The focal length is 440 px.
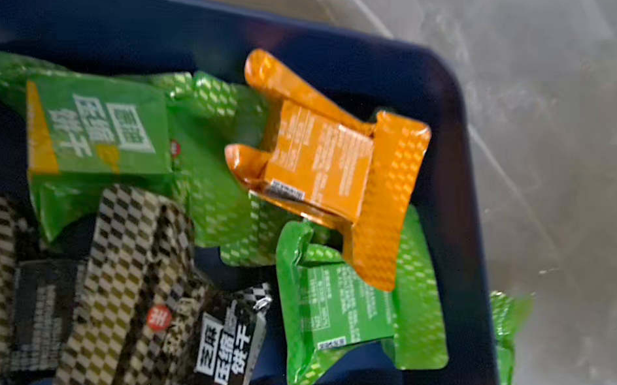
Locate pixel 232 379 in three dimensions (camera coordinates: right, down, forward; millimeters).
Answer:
(-26, 60, 142)

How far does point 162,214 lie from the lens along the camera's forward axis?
0.136 meters

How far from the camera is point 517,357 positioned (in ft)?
0.848

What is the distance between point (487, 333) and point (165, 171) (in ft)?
0.433

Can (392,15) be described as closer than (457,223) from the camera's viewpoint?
No

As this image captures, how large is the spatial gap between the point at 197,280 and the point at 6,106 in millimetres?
88

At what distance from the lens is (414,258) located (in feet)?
0.630

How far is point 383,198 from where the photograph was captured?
18.4 cm

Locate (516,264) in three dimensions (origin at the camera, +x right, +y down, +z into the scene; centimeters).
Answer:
(12.8, 4.3, 27.3)

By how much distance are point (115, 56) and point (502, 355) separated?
0.219 m

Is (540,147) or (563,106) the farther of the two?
(563,106)

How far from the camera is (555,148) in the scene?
31.5cm

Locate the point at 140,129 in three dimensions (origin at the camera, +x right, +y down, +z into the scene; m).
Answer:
(-0.056, -0.019, 0.147)

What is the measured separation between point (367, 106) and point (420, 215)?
2.08 inches

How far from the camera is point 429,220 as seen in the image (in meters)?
0.194

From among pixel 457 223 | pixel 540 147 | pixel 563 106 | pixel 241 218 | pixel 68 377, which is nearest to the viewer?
pixel 68 377

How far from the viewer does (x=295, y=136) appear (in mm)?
164

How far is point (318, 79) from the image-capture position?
187 millimetres

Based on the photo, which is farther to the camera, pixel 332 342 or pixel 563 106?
pixel 563 106

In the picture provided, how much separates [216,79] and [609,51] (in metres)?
0.344

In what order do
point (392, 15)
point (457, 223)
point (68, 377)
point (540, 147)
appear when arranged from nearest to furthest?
point (68, 377)
point (457, 223)
point (392, 15)
point (540, 147)

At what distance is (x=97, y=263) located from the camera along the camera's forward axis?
0.434 ft
